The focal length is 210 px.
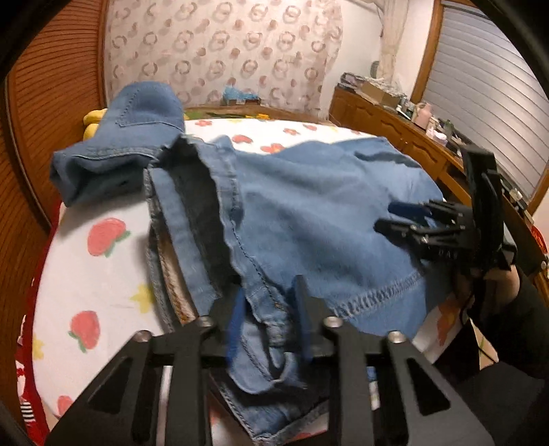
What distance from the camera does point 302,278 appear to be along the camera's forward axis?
0.109 m

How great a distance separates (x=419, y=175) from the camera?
36.0 cm

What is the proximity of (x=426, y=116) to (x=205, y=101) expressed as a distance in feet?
6.293

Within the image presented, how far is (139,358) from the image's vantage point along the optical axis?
52mm

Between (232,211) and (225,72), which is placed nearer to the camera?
(232,211)

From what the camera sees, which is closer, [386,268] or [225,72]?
[386,268]

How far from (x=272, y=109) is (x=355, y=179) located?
1.280 meters

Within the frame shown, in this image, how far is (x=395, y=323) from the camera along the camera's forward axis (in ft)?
0.369

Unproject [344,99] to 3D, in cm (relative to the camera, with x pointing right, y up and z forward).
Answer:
(74.6, 130.6, 172.5)

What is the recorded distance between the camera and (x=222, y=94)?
1633 mm

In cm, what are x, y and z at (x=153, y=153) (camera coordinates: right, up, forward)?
(-11.2, 7.4, 17.2)

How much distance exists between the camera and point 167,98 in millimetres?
249

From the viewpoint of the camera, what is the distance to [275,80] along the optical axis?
1.638 metres

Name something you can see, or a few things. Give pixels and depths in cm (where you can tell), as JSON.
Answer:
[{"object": "white sheet", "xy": [96, 274], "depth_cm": 13.1}, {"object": "dark sleeve", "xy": [528, 309]}, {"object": "cluttered wooden dresser", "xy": [395, 113], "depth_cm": 131.6}]

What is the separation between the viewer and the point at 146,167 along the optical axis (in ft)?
0.587

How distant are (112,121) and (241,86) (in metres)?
1.840

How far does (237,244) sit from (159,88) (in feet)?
1.063

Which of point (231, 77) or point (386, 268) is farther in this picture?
point (231, 77)
